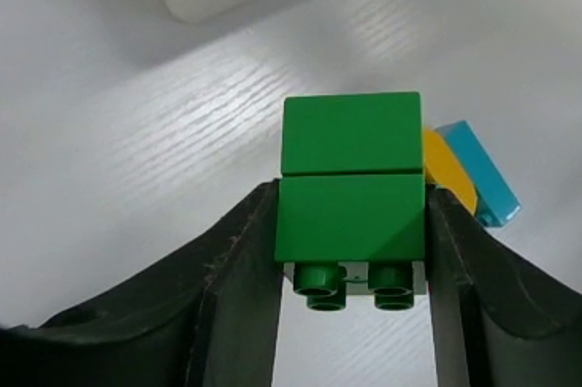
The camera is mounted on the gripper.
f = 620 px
In camera coordinates, the green brick near (343, 132) has a depth of 137 mm.
From one end to the other, the green brick near (343, 132) is roughly 31 mm.
